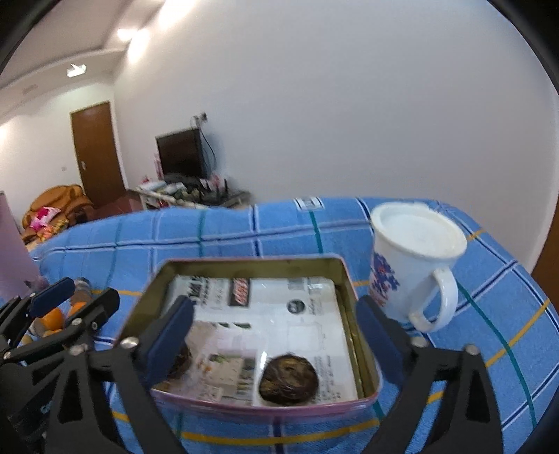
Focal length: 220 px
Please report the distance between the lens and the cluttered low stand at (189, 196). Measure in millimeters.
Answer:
1545 mm
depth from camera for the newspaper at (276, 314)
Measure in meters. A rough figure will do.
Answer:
0.21 m
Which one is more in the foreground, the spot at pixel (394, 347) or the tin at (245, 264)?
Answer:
the spot at pixel (394, 347)
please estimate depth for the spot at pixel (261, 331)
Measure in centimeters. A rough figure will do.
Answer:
19 cm
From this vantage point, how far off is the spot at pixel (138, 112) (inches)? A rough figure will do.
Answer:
86 in
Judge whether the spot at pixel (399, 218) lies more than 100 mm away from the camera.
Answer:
yes
